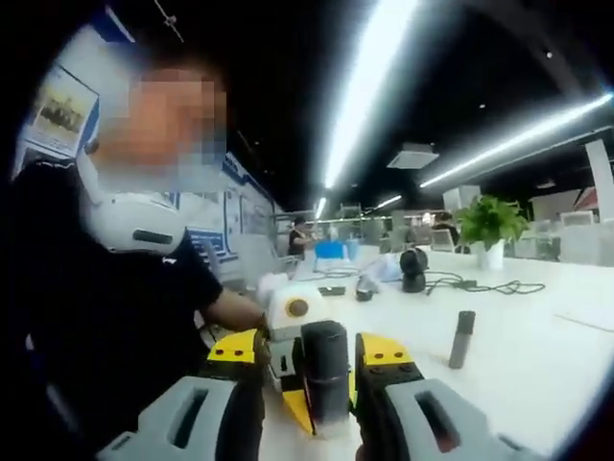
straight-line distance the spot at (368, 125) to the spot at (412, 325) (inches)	125.3
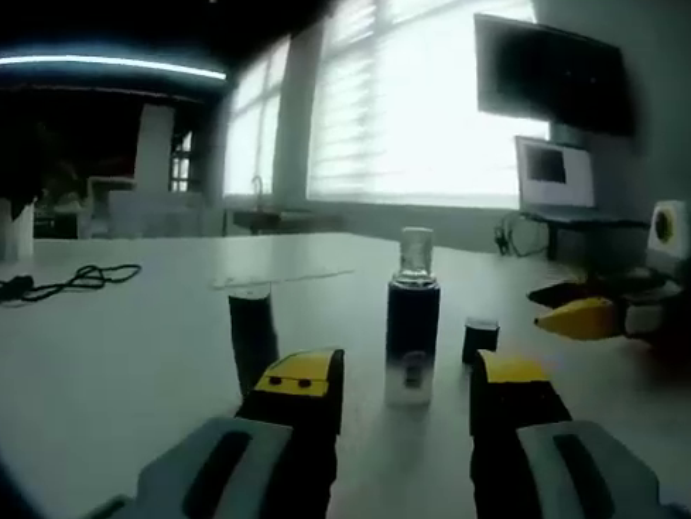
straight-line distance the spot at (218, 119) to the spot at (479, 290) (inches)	187.9
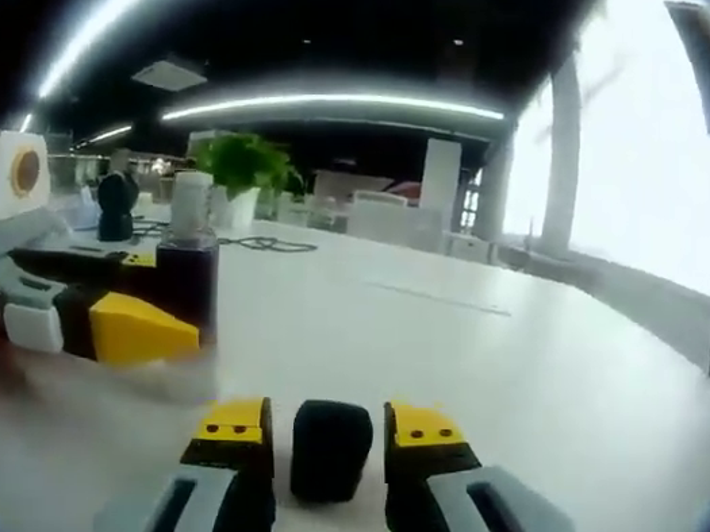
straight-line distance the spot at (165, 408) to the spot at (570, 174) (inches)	99.7
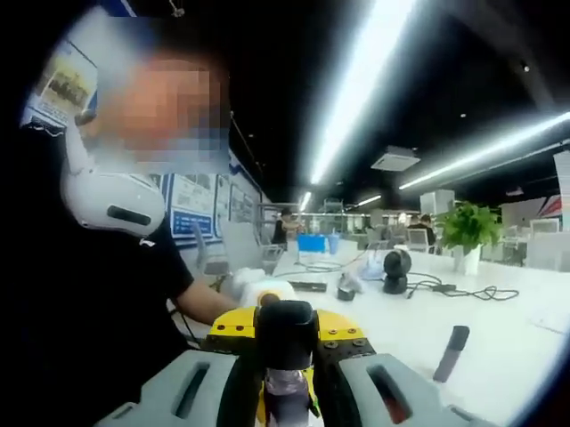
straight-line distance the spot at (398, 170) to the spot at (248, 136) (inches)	134.2
